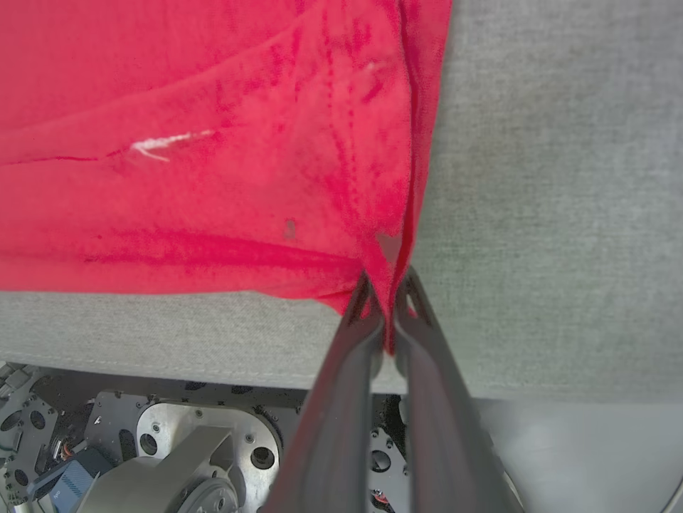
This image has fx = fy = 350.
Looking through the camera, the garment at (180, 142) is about 11.9 cm away.
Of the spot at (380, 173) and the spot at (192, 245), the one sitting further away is the spot at (192, 245).
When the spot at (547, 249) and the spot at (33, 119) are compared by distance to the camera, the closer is the spot at (547, 249).
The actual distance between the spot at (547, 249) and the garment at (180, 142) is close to 12.4 cm.
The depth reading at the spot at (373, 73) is 9.6 cm.
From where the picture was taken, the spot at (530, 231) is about 10.3 cm away.
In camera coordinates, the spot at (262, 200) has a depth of 11.8 cm.
